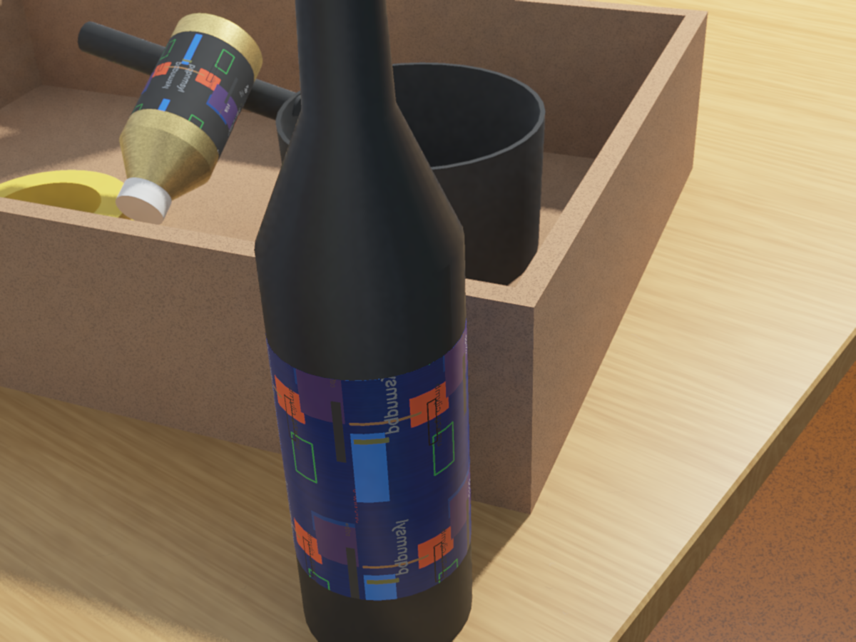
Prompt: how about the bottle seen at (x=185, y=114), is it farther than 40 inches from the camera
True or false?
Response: False

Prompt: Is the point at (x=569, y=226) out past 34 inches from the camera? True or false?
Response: False

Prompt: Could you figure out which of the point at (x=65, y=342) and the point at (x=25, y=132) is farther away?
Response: The point at (x=25, y=132)

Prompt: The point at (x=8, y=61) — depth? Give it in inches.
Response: ~39.8 inches

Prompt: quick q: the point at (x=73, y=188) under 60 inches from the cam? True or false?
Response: True

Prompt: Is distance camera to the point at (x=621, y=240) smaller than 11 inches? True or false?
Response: False

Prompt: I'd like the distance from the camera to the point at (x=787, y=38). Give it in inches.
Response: ~42.9 inches

